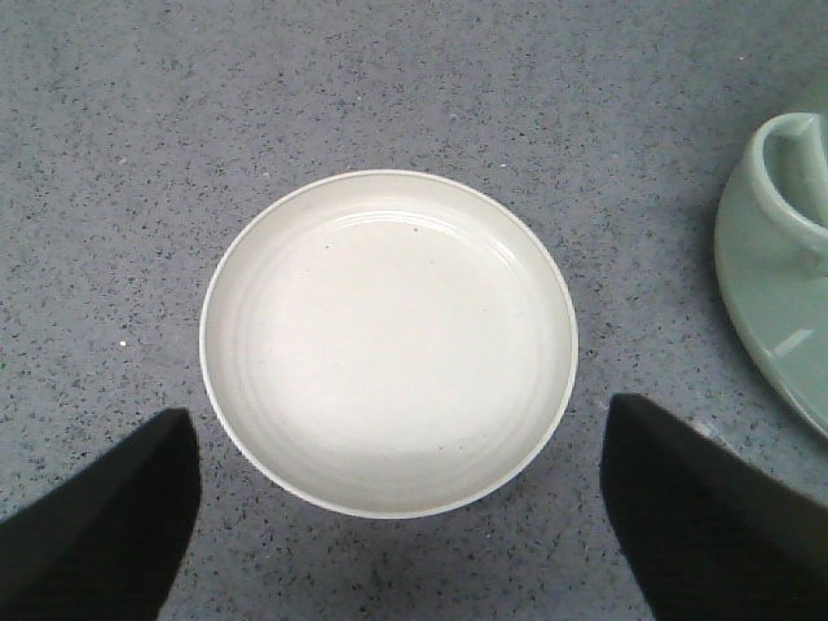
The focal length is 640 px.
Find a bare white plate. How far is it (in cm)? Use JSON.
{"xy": [390, 343], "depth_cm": 34.6}
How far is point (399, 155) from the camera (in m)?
0.419
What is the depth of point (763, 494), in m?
0.084
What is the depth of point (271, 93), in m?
0.441
